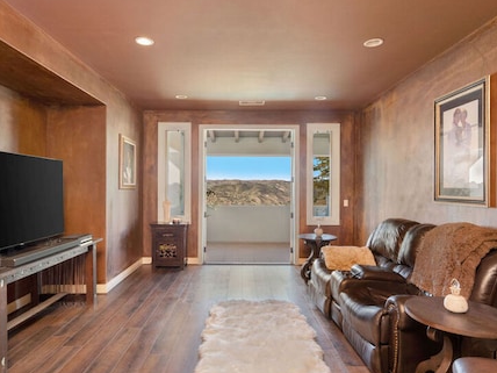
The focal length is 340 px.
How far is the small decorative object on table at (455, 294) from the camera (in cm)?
195.4
